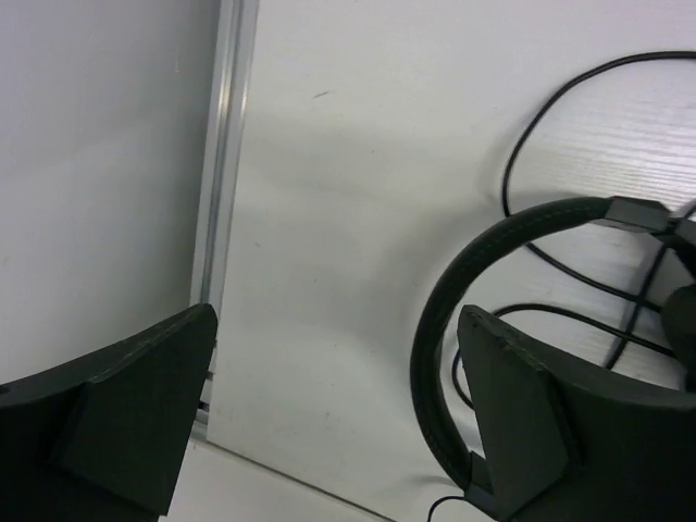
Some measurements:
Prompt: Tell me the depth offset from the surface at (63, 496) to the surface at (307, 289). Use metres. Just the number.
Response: 0.21

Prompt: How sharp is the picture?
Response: Slightly soft and grainy

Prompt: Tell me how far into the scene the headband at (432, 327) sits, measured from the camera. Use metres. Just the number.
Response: 0.19

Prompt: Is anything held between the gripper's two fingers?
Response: No, there is nothing between the two fingers.

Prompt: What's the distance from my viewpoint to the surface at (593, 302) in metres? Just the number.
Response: 0.23

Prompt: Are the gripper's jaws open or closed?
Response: Open

